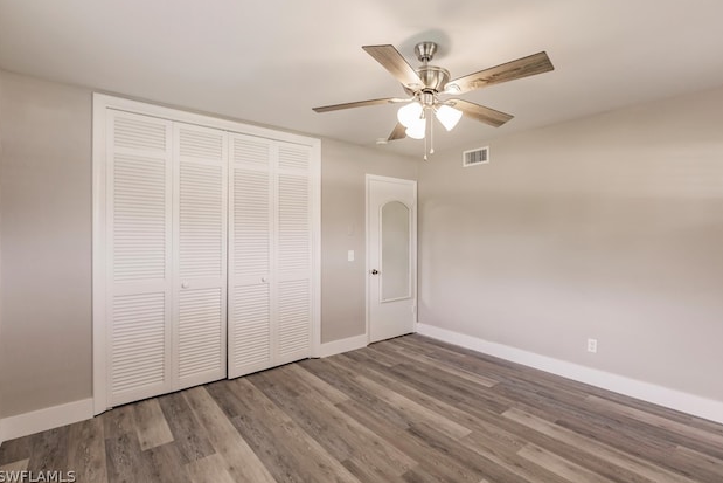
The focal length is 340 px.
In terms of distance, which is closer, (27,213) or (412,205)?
(27,213)

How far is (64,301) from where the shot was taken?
258 cm

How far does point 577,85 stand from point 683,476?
2.63m

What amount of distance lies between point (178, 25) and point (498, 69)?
5.63ft

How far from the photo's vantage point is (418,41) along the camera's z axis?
2.00 m

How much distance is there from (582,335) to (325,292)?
2656 millimetres

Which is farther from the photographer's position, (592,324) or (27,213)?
(592,324)

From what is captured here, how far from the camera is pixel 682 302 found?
8.85 feet

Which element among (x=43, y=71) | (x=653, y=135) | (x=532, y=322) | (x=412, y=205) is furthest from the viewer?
(x=412, y=205)

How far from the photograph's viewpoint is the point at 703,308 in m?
2.61

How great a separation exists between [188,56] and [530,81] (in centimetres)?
237

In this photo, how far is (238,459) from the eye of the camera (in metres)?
2.17

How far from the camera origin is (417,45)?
2.03m

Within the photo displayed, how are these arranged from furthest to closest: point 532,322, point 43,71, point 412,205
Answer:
point 412,205 > point 532,322 > point 43,71

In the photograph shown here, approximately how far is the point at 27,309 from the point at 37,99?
1501 mm

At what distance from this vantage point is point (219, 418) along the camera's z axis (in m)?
2.65

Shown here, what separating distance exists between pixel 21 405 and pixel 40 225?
1266 millimetres

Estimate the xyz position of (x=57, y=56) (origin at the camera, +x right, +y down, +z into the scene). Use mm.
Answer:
(-1939, -1180, 2201)

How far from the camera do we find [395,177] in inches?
183

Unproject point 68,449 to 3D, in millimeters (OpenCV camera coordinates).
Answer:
(-1906, 1352, 2268)

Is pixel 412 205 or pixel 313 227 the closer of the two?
pixel 313 227

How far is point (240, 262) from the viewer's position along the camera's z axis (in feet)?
11.2

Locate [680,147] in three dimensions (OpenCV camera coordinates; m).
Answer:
(2.57, -0.75, 2.70)
